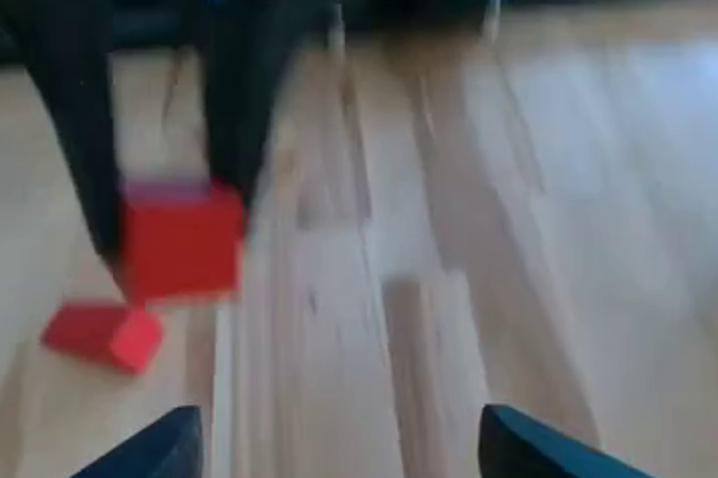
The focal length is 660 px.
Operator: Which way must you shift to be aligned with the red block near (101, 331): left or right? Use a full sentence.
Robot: In this image, the red block near (101, 331) sits on the gripper's left.
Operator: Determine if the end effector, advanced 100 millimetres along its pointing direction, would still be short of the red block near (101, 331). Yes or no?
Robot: Yes
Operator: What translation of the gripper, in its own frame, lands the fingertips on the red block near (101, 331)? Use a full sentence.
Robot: Using the gripper's own axes, the move from the fingertips to the red block near (101, 331) is 103 millimetres left, 63 millimetres down and 206 millimetres forward.
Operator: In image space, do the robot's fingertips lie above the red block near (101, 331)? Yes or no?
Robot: No.
